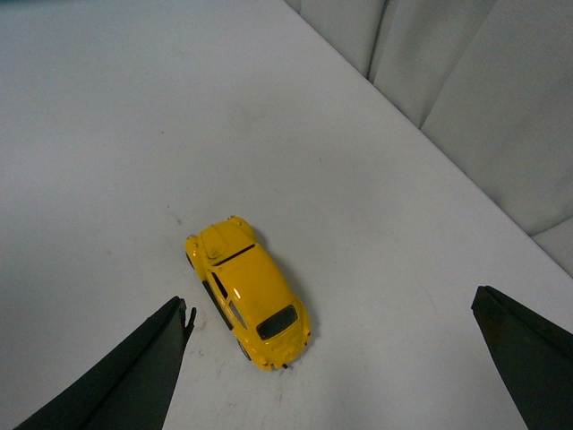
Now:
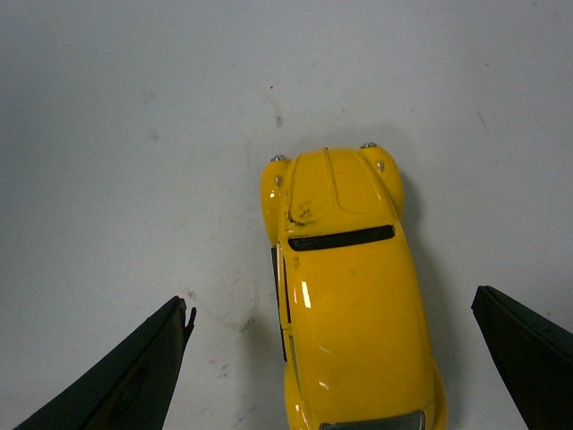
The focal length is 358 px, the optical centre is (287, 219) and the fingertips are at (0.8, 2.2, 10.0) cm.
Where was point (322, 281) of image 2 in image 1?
[234, 270]
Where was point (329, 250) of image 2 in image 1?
[231, 259]
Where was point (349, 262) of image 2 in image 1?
[241, 260]
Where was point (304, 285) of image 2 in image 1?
[227, 275]
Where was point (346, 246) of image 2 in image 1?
[238, 256]
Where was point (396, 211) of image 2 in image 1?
[253, 239]
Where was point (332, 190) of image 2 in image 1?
[222, 239]
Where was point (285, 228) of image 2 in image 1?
[208, 262]
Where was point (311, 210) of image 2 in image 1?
[216, 250]
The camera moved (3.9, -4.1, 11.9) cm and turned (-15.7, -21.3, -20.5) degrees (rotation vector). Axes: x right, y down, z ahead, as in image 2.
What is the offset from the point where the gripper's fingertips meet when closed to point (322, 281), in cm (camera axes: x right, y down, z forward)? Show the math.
In image 1: (234, 270)
Lens distortion: small
Without the rotation = (234, 270) rotated by (15.7, 21.3, 20.5) degrees = (370, 174)
Disparity in y = 174 - 281 = -107 px
Pixels from centre = 174 - 219 = -45 px
Depth = (focal length * move down - pixels from centre * move ahead) / disparity = (358 * (-4.1) - (-45) * 11.9) / (-107) = (-1467.8 - (-535.5)) / (-107) = -932.3 / (-107) = 8.7 cm
Right of the camera = (x - centre x) * depth / focal length = (322 - 287) * 8.7 / 358 = 0.9 cm
Down from the camera = (y - centre y) * depth / focal length = (281 - 219) * 8.7 / 358 = 1.5 cm
From the fingertips = (right, down, depth) - fingertips = (0.9, 1.5, 8.7) - (0.8, 2.2, 10.0) = (0.1, -0.7, -1.3) cm
Between the fingers? maybe
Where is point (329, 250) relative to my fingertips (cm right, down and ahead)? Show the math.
In image 1: (231, 259)
Lens distortion: small
Without the rotation = (231, 259) rotated by (15.7, 21.3, 20.5) degrees = (371, 163)
Disparity in y = 163 - 250 = -87 px
Pixels from centre = 163 - 219 = -56 px
Depth = (focal length * move down - pixels from centre * move ahead) / disparity = (358 * (-4.1) - (-56) * 11.9) / (-87) = (-1467.8 - (-666.4)) / (-87) = -801.4 / (-87) = 9.2 cm
Right of the camera = (x - centre x) * depth / focal length = (329 - 287) * 9.2 / 358 = 1.1 cm
Down from the camera = (y - centre y) * depth / focal length = (250 - 219) * 9.2 / 358 = 0.8 cm
From the fingertips = (right, down, depth) - fingertips = (1.1, 0.8, 9.2) - (0.8, 2.2, 10.0) = (0.3, -1.4, -0.8) cm
Between the fingers? maybe
